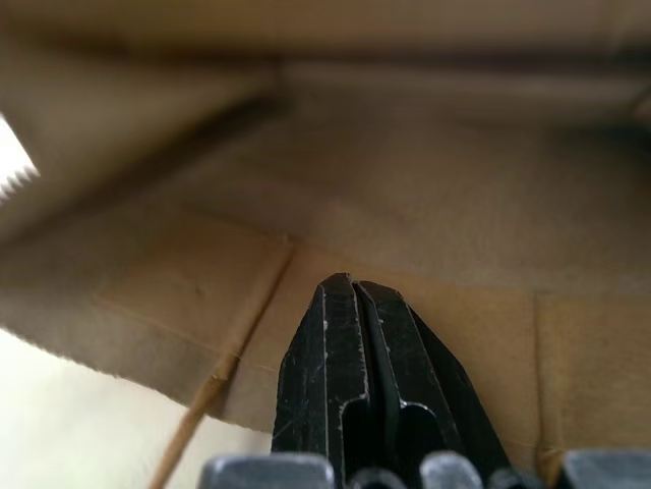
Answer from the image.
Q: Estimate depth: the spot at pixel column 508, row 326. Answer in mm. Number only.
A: 97
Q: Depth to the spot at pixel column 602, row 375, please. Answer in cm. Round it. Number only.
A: 9
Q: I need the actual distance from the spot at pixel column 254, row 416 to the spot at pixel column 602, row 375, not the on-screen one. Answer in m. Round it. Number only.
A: 0.08
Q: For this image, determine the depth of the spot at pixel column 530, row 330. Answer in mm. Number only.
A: 96
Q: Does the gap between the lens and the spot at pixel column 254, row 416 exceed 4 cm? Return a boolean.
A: True
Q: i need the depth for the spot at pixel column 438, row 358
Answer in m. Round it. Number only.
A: 0.07
